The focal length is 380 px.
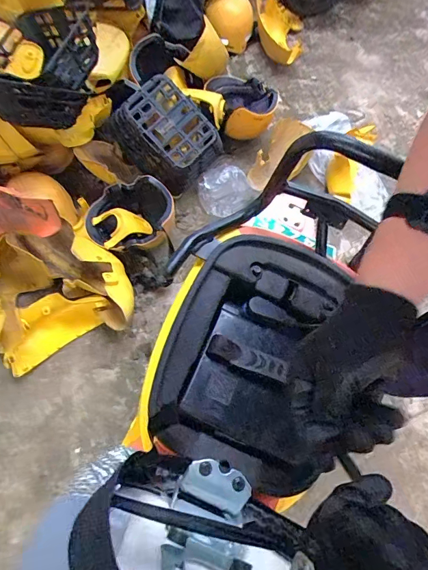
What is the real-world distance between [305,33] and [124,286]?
56.62 inches

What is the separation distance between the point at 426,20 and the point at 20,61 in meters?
1.806

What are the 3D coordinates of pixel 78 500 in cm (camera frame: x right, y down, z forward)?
(-7.9, 12.6, 22.3)

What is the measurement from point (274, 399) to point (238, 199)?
95.9cm

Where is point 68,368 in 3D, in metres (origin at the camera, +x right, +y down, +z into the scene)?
(-0.416, 0.238, 1.093)

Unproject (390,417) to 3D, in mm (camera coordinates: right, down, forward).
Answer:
(139, 104, 301)

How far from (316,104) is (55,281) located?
47.82 inches

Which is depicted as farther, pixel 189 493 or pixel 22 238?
pixel 22 238

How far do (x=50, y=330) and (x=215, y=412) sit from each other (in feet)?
2.690

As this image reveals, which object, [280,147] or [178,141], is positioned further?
[280,147]

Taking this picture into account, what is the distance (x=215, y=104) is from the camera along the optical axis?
1293 mm

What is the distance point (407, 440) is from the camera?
106.0 centimetres

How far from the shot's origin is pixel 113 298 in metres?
1.057

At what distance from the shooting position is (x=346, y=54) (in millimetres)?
1674

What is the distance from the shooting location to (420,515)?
3.248 feet

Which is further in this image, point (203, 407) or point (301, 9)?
point (301, 9)

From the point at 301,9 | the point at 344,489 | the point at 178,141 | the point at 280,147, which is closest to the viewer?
the point at 344,489

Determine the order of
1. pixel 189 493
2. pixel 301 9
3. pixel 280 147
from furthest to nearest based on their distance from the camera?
pixel 301 9, pixel 280 147, pixel 189 493

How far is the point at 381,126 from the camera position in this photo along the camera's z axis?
147.8 cm

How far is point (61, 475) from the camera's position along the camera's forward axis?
3.238ft

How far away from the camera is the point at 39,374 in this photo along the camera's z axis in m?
1.078

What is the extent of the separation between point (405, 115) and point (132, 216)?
45.02 inches

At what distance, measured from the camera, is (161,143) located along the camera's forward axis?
3.826ft
